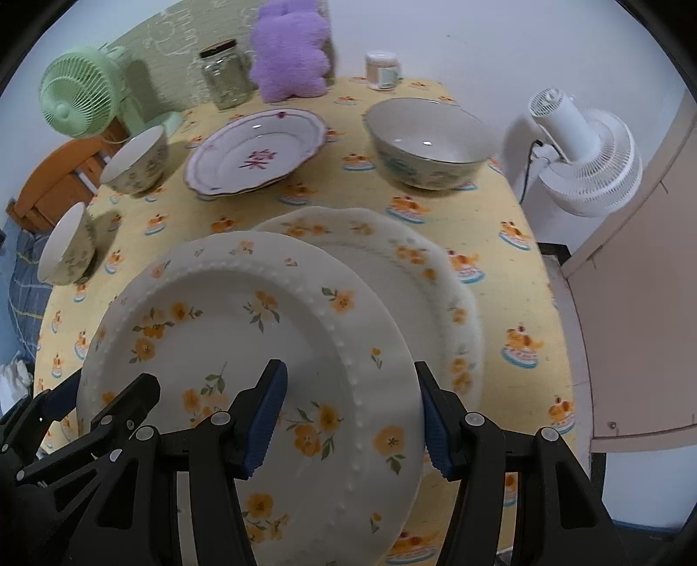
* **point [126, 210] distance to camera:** 11 inches
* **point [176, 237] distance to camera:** 10 inches
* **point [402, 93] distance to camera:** 14 inches
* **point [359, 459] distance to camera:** 3 inches
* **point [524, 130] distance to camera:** 19 inches
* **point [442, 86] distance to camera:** 15 inches
